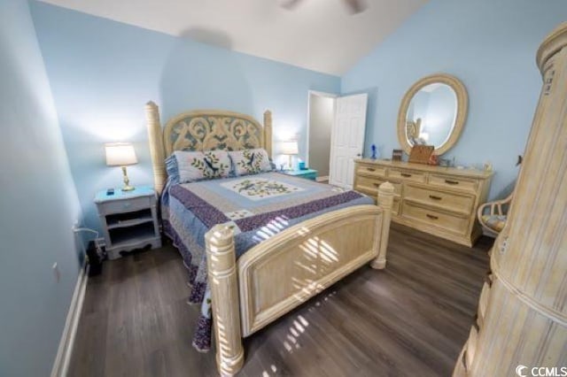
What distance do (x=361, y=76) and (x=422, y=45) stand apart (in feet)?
3.48

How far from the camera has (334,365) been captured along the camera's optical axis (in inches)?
51.1

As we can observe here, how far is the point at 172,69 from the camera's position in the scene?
9.06ft

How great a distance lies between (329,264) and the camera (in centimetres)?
171

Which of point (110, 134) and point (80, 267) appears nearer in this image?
point (80, 267)

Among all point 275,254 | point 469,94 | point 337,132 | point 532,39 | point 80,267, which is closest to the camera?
point 275,254

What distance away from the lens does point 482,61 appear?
2.70 meters

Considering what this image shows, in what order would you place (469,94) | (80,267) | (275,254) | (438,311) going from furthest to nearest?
1. (469,94)
2. (80,267)
3. (438,311)
4. (275,254)

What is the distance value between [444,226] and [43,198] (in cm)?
388

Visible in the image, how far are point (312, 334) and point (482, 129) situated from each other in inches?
125

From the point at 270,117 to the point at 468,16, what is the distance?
283cm

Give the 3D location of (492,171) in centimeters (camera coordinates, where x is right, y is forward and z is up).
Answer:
(252, 267, 21)

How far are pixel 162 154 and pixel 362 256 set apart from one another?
2587 millimetres

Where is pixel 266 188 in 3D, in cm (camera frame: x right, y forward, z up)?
(-17, 223, 0)

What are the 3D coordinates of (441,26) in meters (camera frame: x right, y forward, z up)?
(2.14, 2.98, 2.18)

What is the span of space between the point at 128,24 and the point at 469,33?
4026 millimetres

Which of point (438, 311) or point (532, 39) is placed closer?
point (438, 311)

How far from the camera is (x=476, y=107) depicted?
2811 millimetres

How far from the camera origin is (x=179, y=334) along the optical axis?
1.48m

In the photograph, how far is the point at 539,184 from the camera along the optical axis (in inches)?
21.5

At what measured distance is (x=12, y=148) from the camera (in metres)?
1.21

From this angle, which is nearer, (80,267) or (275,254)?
(275,254)

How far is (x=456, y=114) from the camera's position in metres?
2.96
